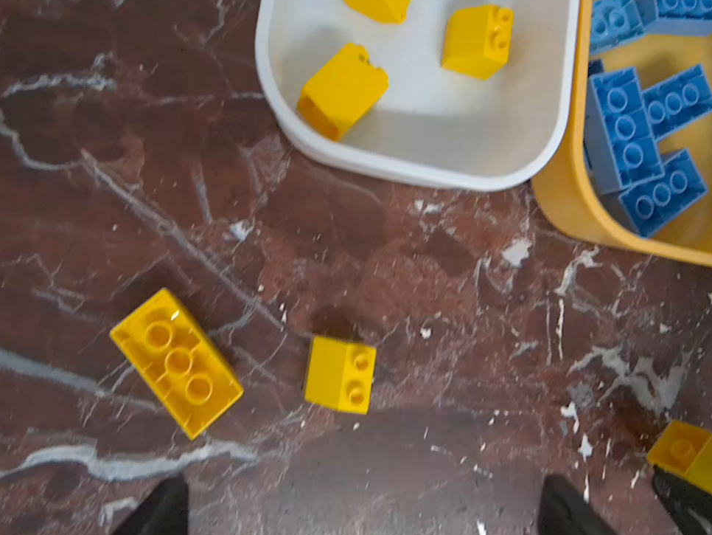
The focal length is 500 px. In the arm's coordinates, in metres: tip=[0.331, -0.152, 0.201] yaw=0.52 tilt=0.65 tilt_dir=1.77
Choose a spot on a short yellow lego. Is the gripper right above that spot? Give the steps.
Short yellow lego: at (343, 362)
Spot straight below the gripper: (278, 373)
Gap right in the picture ~ 0.031 m
Gap up in the picture ~ 0.008 m
Picture right, in the arm's axes = (cos(yaw), sin(yaw)) = (cos(0.52), sin(0.52)) = (0.868, 0.497)
Picture up, in the arm's axes = (-sin(yaw), cos(yaw)) = (-0.497, 0.868)
Move = gap right * picture right + gap up * picture up = 0.031 * (0.868, 0.497) + 0.008 * (-0.497, 0.868) = (0.023, 0.022) m
New position = tip + move = (0.331, -0.152) + (0.023, 0.022) = (0.354, -0.130) m
Length of the move = sqrt(0.023**2 + 0.022**2) = 0.032 m
Lined up (within 0.02 m)? 0.032 >= 0.02, so no
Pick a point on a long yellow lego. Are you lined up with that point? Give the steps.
Long yellow lego: at (686, 451)
Spot straight below the gripper: (278, 373)
Gap right in the picture ~ 0.250 m
Gap up in the picture ~ -0.051 m
Picture right, in the arm's axes = (cos(yaw), sin(yaw)) = (cos(0.52), sin(0.52)) = (0.868, 0.497)
Picture up, in the arm's axes = (-sin(yaw), cos(yaw)) = (-0.497, 0.868)
Move = gap right * picture right + gap up * picture up = 0.250 * (0.868, 0.497) + (-0.051) * (-0.497, 0.868) = (0.242, 0.080) m
New position = tip + move = (0.331, -0.152) + (0.242, 0.080) = (0.573, -0.072) m
Length of the move = sqrt(0.242**2 + 0.080**2) = 0.255 m
Lined up (within 0.02 m)? 0.255 >= 0.02, so no
